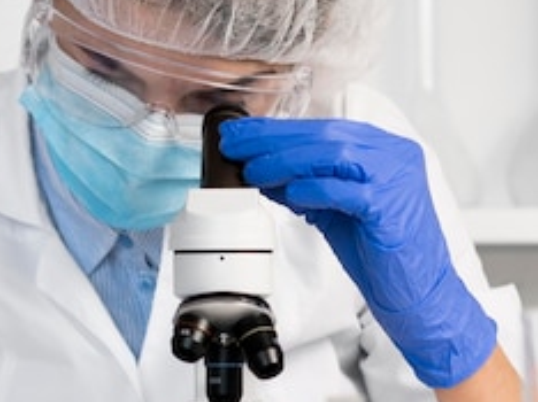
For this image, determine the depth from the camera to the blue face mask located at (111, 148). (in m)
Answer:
1.736 metres.
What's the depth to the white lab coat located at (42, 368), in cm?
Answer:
188.4 centimetres.
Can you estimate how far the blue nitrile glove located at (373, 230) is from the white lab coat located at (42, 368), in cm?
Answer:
32.0 centimetres.
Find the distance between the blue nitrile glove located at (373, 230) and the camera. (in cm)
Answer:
166.4 centimetres.
